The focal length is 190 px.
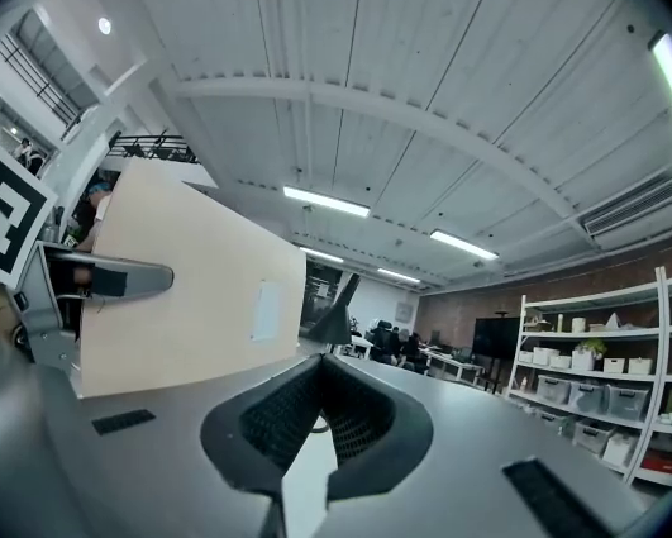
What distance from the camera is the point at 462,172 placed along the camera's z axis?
69.92 inches

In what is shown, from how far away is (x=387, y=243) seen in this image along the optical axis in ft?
12.98

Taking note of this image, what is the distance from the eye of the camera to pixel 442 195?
7.254ft

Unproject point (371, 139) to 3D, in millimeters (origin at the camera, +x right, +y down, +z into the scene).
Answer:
(399, -1395, 1825)

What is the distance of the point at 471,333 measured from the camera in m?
3.99

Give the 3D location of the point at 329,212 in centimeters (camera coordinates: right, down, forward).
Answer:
(-11.6, -109.2, 356.6)

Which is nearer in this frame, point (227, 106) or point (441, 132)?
point (441, 132)

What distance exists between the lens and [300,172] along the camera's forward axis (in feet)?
8.93

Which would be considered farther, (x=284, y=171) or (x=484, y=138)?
(x=284, y=171)

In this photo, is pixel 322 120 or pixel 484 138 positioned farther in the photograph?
pixel 322 120

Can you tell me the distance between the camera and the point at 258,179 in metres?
3.19

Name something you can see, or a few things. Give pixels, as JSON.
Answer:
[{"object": "box", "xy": [194, 279]}]

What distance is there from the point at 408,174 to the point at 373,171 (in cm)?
43.0

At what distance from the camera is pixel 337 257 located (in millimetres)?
4769

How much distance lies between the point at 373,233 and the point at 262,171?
2.39 m

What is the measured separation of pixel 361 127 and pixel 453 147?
959 mm

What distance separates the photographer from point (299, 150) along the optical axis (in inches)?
89.38

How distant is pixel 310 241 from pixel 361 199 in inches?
89.96
